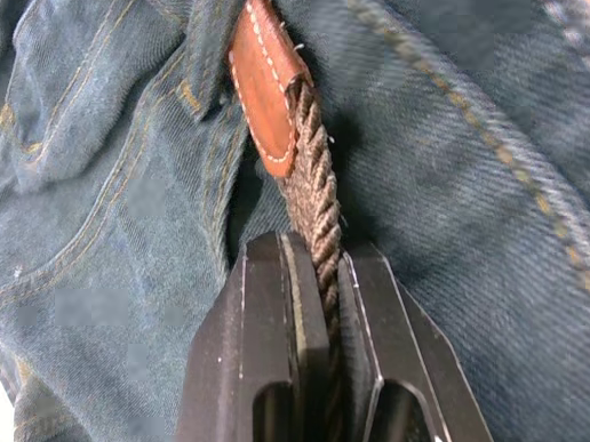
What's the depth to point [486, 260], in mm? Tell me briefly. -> It's about 79 mm away.
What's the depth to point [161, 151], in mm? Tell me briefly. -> It's about 124 mm away.
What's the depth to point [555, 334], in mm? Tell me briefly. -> It's about 71 mm away.
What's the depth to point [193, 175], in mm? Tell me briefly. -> It's about 117 mm away.
